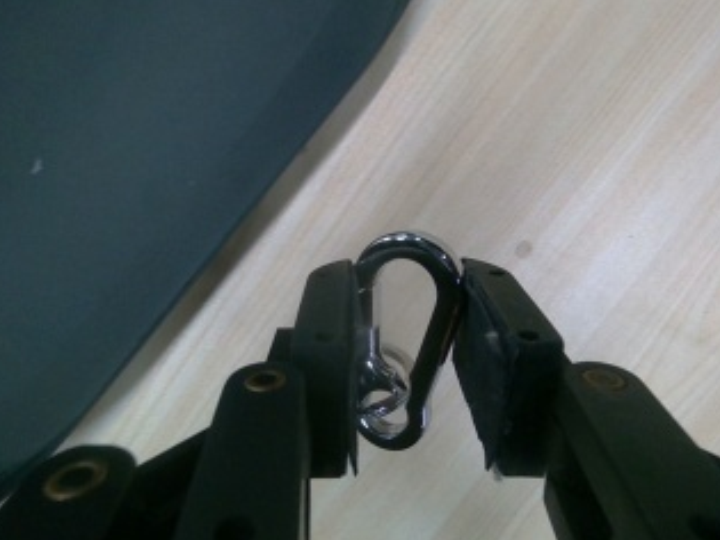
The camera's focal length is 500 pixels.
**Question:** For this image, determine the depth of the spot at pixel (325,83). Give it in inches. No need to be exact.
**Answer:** 6 in from the camera.

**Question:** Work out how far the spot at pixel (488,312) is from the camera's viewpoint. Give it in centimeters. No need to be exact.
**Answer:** I'd estimate 9 cm.

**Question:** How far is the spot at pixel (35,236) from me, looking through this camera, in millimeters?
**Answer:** Close to 152 mm.

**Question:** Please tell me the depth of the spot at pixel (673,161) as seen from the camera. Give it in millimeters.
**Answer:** About 182 mm from the camera.

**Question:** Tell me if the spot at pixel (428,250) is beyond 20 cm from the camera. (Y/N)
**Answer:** N.

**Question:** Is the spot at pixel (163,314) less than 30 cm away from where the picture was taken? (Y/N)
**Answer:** Y.

